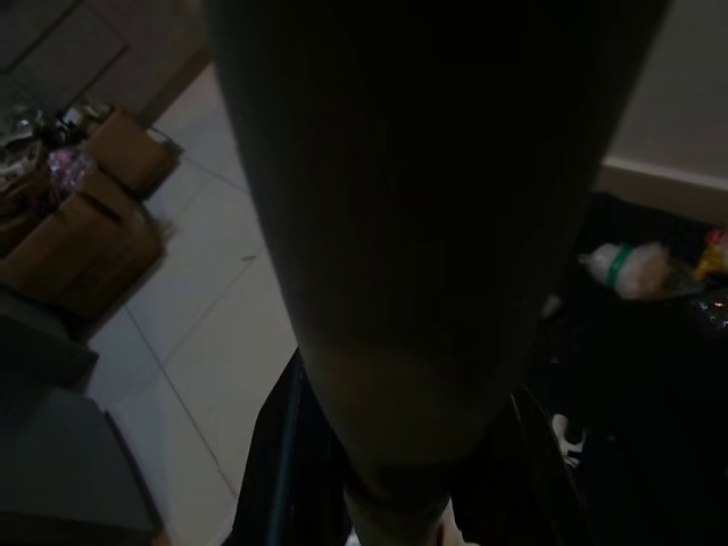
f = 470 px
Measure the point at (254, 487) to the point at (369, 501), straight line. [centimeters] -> 2.3 centimeters.
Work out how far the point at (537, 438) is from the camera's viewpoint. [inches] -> 2.6 inches.
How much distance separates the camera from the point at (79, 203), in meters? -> 1.053 meters.
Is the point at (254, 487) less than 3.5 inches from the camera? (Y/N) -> Y.
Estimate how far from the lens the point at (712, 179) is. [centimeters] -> 50.0 centimeters.
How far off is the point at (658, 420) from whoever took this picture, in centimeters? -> 44.1 centimeters.
